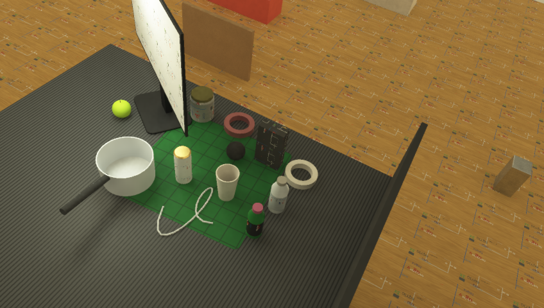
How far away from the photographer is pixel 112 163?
1.372m

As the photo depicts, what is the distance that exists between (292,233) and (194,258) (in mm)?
304

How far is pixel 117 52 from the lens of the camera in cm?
176.9

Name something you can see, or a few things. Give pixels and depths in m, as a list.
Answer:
- bottle [255,221]: 1.182 m
- box [271,144]: 1.367 m

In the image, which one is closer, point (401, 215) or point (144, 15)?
point (144, 15)

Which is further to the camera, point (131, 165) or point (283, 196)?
point (131, 165)

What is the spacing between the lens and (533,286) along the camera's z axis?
2191mm

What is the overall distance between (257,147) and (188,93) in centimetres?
43.1

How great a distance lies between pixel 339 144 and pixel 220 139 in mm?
1370

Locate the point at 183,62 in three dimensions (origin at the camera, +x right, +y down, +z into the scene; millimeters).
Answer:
(-230, -239, 1084)

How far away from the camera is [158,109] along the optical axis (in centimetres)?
155.7

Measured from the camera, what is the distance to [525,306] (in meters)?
2.109

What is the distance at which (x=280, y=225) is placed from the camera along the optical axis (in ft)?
4.247

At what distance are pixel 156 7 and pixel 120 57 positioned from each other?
659 millimetres

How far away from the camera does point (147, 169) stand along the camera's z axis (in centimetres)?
126.6

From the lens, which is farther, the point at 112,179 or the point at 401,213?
the point at 401,213

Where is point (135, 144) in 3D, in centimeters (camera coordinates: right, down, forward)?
(-44.6, -3.2, 135.6)

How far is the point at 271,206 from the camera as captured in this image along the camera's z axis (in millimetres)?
1309
